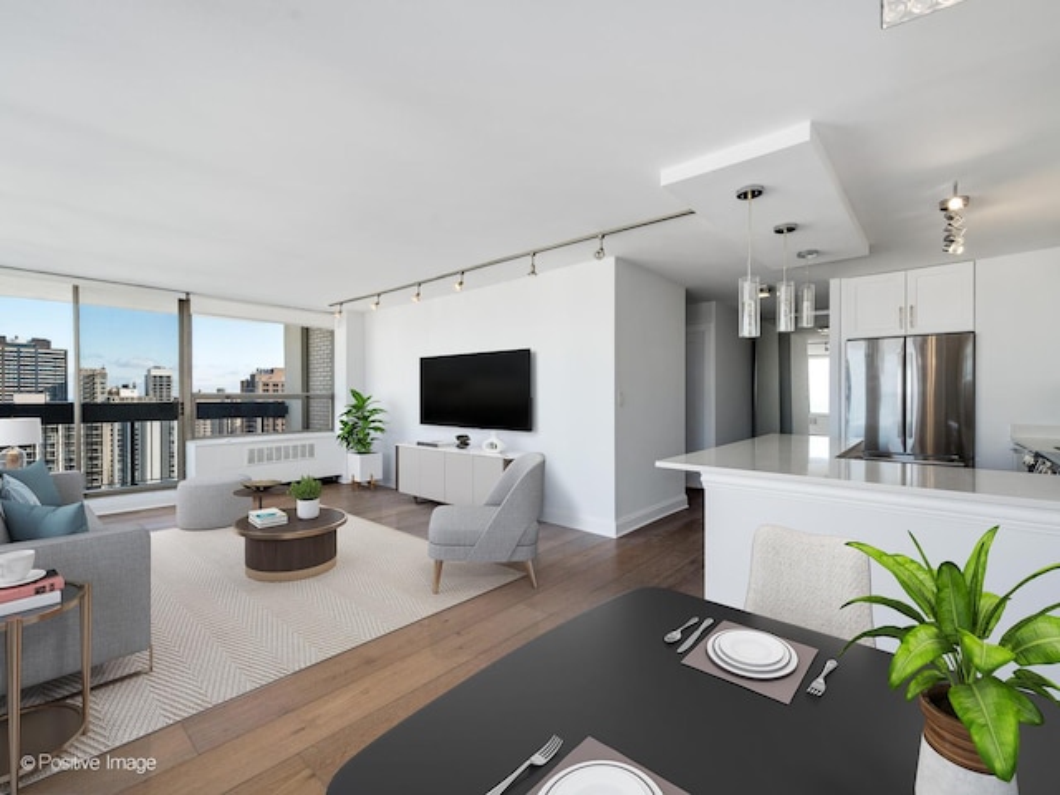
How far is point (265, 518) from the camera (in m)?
3.443
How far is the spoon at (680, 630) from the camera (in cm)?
124.2
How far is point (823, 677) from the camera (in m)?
1.020
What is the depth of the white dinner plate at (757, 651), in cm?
110.9
